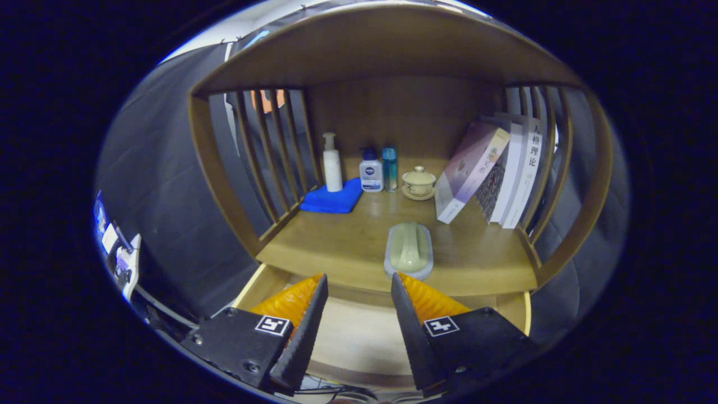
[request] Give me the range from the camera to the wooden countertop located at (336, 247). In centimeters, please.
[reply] Around 32.6 centimeters.
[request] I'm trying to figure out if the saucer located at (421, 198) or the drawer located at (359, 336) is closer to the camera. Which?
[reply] The drawer is closest.
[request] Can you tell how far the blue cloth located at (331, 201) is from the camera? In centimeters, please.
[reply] It's 43.4 centimeters away.
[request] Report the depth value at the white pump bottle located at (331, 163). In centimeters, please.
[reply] I'd say 47.3 centimeters.
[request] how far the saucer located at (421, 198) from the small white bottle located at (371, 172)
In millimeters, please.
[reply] ~151 millimeters
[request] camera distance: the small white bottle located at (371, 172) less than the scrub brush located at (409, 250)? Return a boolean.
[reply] false
